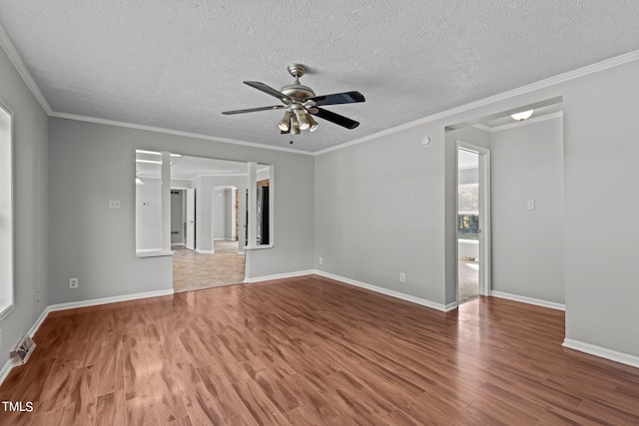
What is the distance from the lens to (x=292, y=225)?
19.4ft

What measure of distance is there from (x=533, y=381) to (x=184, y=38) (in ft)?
11.6

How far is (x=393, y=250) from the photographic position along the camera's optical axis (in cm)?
456

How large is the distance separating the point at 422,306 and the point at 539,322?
125 cm

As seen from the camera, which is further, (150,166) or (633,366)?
(150,166)

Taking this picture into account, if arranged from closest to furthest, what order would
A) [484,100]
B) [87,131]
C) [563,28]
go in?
[563,28] < [484,100] < [87,131]

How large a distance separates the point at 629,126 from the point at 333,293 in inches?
147

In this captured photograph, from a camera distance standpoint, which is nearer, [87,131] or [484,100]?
[484,100]

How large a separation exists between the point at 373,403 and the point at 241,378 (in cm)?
97

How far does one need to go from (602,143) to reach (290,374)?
3199 millimetres

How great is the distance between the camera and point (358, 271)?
5.19 m

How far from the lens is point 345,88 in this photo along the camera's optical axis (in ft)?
9.93

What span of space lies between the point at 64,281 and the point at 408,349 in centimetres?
421

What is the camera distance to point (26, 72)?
2682mm

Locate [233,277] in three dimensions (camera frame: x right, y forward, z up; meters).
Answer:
(-1.63, 5.75, -1.22)

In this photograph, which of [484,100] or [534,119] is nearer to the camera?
[484,100]

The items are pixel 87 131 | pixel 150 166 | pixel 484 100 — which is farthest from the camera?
pixel 150 166

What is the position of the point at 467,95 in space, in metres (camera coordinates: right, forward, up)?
(1.57, 3.24, 1.25)

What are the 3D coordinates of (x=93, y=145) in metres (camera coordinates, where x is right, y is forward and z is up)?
(-3.01, 4.07, 0.90)

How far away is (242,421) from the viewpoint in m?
1.79

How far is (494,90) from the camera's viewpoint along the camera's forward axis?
3105mm

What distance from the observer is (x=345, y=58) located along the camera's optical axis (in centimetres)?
246

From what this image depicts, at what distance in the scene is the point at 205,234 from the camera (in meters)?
9.57
